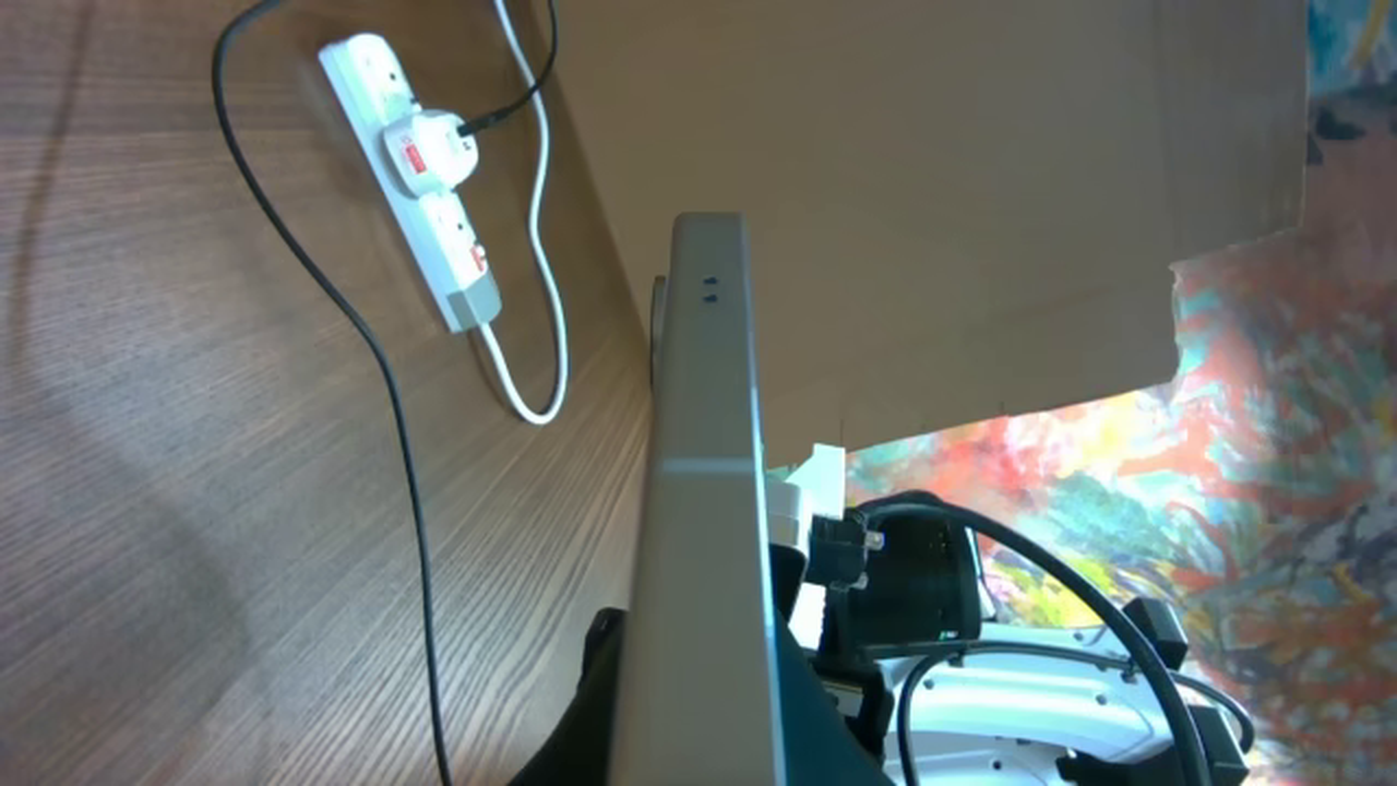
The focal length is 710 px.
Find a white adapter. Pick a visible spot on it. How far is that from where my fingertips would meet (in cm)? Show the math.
Where the fingertips would meet: pixel (692, 645), depth: about 9.5 cm
White adapter: pixel (420, 153), depth: about 44.9 cm
Forward = object depth - fingertip depth = 44.9 - 9.5 = 35.4 cm
Right of the fingertips: about -17.7 cm
Down from the fingertips: about -18.7 cm
Distance = sqrt(forward^2 + right^2 + down^2) = sqrt(35.4^2 + (-17.7)^2 + (-18.7)^2) = 43.8 cm
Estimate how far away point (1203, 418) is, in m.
2.27
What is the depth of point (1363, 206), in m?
2.02
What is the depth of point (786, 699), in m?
0.07
